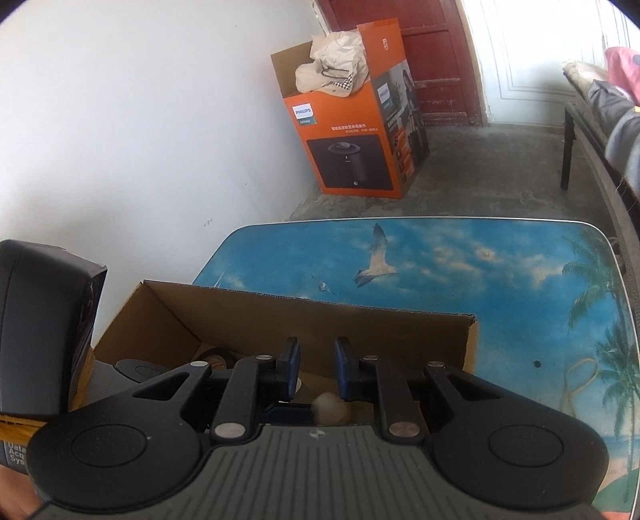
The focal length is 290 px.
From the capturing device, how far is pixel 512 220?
0.986ft

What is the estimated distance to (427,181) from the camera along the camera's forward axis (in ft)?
3.982

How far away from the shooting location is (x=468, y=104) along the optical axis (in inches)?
53.30

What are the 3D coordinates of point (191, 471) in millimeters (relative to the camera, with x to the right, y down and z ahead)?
(-23, 36, 42)

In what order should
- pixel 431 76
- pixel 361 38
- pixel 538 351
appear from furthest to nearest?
pixel 431 76, pixel 361 38, pixel 538 351

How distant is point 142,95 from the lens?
0.695m

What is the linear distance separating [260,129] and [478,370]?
1.205 m

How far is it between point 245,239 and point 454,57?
156.1 cm

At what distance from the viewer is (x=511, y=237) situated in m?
0.285

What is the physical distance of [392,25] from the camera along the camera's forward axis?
872 millimetres

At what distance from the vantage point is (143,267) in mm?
823

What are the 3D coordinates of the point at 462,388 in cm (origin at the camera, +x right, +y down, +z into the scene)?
(4.2, 3.4, 7.5)

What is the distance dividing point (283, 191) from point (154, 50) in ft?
2.721

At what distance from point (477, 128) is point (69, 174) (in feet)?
6.155

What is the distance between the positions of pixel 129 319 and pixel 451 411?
0.982 feet

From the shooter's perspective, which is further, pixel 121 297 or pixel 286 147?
pixel 286 147

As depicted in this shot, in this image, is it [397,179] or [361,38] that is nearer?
[361,38]

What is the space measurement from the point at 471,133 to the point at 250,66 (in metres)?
1.198

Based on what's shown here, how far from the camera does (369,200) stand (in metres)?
1.259

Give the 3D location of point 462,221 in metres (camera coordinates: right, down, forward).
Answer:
(0.177, -0.063, 0.332)

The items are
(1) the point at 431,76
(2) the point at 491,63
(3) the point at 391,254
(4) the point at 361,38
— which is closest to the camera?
(3) the point at 391,254

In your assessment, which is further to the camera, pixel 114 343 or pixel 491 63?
pixel 491 63

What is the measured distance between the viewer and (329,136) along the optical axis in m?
1.130
